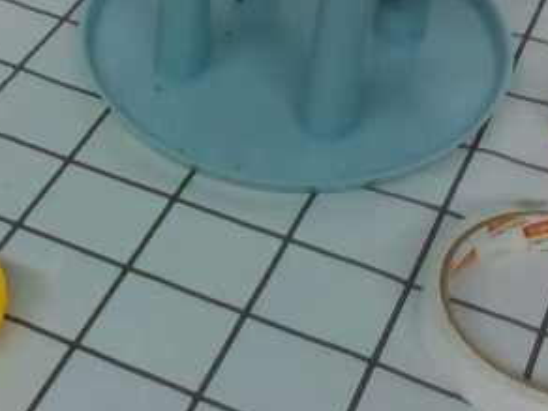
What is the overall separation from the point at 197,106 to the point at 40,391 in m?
0.13

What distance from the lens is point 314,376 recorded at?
13.69 inches

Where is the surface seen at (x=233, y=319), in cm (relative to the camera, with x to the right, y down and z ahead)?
(-1.3, 3.6, 35.8)

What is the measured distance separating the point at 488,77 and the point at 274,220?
104 mm

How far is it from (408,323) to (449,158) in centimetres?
7.4

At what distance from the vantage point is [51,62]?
17.02 inches

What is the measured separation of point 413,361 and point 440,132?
95mm

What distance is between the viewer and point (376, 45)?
43.9 cm

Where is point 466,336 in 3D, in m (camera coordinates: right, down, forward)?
(0.057, 0.039, 0.348)

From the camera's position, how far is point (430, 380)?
35.0 cm

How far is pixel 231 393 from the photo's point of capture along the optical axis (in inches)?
13.43

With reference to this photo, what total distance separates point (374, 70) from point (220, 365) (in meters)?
0.14

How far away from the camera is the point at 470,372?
0.34 m

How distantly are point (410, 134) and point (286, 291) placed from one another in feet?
0.27

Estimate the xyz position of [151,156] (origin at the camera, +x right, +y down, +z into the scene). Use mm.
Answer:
(-43, -17, 401)

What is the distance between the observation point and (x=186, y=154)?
39.8 centimetres

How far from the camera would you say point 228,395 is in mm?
341

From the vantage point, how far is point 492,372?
338mm
